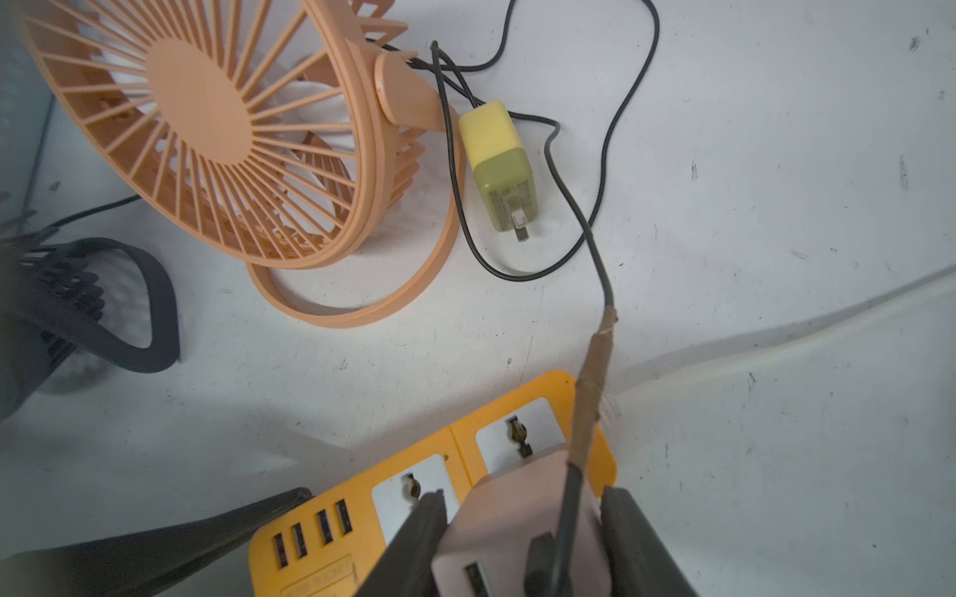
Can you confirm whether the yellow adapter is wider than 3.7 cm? No
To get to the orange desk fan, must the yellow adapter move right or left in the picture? Left
